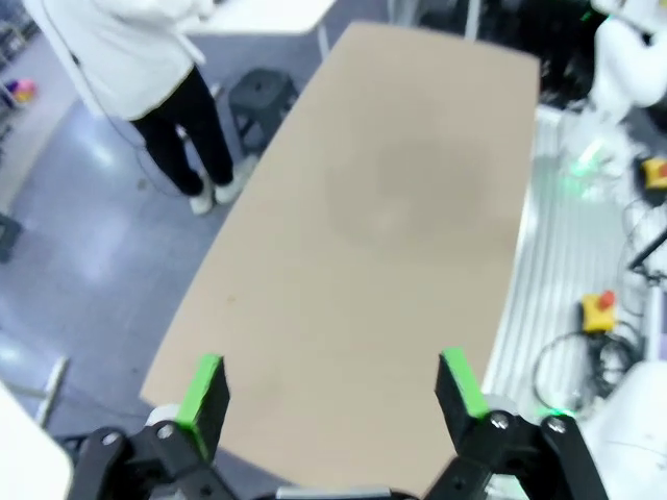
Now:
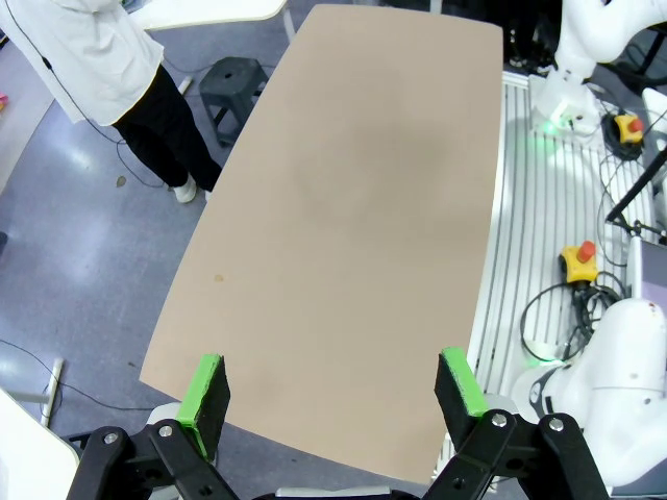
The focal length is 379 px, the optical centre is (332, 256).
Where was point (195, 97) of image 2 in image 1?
[223, 106]
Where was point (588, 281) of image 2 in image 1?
[603, 330]
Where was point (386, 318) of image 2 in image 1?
[397, 357]
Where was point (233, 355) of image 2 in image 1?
[238, 380]
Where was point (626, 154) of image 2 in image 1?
[651, 201]
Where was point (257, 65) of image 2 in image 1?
[288, 79]
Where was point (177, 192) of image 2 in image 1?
[194, 203]
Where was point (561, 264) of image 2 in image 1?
[578, 311]
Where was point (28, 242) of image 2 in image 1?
[43, 234]
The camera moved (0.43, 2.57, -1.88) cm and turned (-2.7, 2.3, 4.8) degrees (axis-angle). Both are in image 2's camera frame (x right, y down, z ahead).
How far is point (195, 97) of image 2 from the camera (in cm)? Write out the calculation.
In image 1: (223, 106)
Lens distortion: too large to triangulate
Estimated depth ≈ 221.2 cm
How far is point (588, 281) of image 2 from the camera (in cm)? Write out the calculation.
In image 1: (603, 330)
Lens distortion: too large to triangulate
Estimated depth ≈ 72.6 cm
